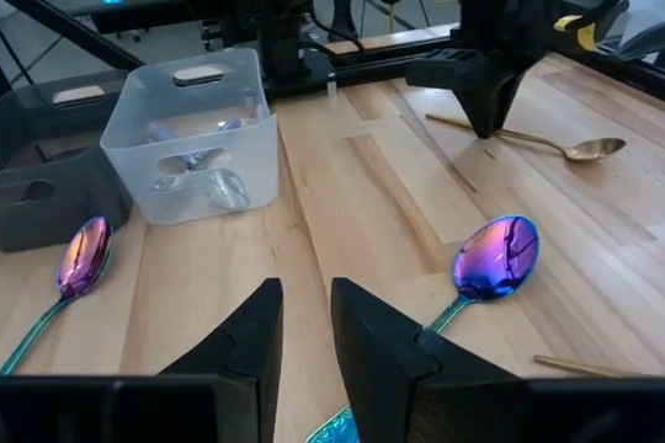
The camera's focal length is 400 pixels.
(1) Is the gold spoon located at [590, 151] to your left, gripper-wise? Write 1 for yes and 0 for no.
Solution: 0
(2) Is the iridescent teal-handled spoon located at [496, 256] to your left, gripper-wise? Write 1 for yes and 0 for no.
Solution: 0
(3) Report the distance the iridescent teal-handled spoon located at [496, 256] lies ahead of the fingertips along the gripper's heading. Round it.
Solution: 13 centimeters.
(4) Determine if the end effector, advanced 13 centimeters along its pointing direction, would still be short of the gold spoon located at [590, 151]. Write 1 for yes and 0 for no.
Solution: 1
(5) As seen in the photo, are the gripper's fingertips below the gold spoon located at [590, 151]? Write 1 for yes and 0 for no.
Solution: 1.
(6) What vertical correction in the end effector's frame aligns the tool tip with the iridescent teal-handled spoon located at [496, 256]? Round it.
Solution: Down: 5 centimeters.
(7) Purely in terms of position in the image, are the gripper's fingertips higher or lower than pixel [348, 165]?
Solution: Lower.
